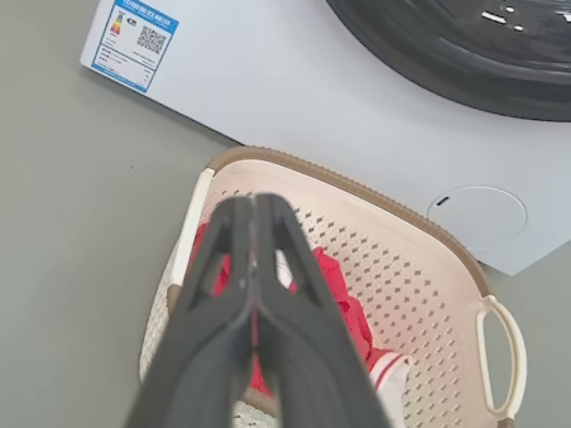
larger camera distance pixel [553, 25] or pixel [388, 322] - Pixel [388, 322]
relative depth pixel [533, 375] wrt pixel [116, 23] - 13.8 cm
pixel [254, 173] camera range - 55.4 cm
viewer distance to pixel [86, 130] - 63.3 cm
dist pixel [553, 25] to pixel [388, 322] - 32.6 cm
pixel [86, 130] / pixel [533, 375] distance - 57.0 cm
